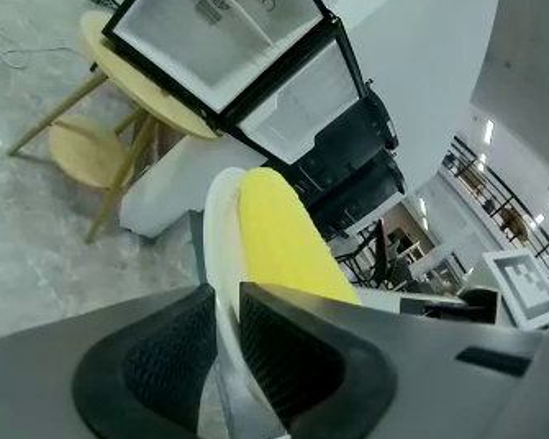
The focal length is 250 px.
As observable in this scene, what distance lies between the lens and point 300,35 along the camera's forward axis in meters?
0.576

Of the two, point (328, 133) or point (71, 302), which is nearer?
point (71, 302)

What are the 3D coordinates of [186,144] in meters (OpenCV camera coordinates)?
(-0.373, -0.313, 0.970)

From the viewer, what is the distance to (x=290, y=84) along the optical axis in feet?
2.152

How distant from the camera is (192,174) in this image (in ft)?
3.112

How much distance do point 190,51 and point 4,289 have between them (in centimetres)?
101.0

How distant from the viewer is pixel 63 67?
1.066 m

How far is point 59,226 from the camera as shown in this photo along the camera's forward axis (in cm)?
77.2

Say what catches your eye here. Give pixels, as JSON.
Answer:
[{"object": "plate", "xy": [220, 223]}, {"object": "corn", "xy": [282, 233]}]

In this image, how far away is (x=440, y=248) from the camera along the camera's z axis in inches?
212.35

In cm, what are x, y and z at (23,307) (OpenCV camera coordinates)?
(-76.4, 33.3, 54.7)

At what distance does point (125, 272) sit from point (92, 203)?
360 mm

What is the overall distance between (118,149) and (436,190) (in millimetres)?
6469

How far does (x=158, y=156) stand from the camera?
3.630 feet

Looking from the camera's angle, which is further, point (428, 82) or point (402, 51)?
point (428, 82)

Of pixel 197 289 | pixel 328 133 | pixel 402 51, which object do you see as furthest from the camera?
pixel 328 133

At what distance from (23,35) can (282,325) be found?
213.1cm

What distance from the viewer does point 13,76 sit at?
2.328ft
